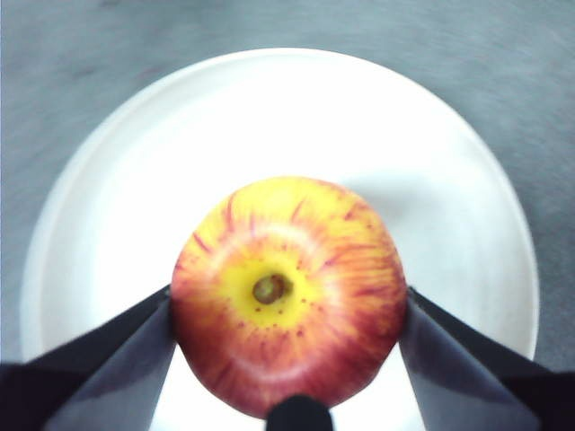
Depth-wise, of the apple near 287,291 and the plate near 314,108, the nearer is the apple.
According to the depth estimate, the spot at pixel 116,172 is 7.3 inches from the camera.
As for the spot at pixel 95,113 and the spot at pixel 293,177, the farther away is the spot at pixel 95,113.
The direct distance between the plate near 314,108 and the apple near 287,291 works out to 4.1 inches.
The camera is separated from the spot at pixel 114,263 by 7.4 inches.
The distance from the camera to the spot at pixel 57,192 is 7.6 inches.
